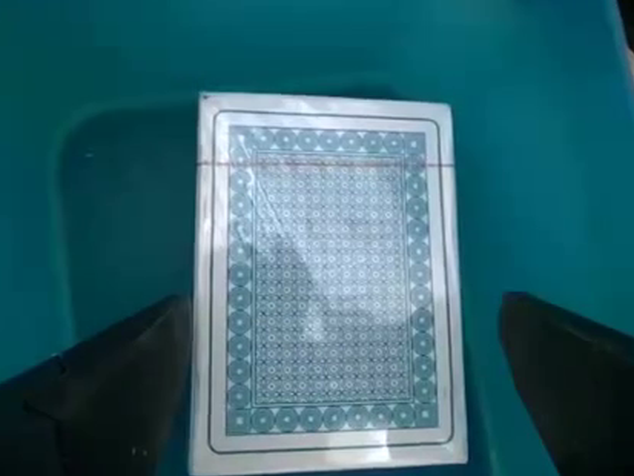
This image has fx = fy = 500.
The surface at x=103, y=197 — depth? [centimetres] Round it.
13 cm.
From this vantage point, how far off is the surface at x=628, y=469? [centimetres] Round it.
7 cm.
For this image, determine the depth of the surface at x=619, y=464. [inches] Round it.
3 in.
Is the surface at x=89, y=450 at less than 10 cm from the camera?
Yes.
